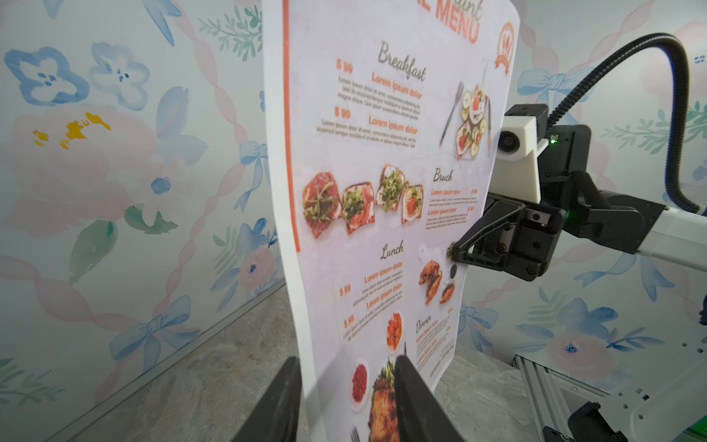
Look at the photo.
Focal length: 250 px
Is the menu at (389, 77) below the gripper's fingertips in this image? no
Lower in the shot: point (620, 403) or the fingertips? point (620, 403)
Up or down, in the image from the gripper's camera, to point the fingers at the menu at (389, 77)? up
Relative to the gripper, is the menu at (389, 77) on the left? no
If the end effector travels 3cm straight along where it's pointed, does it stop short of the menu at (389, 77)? yes
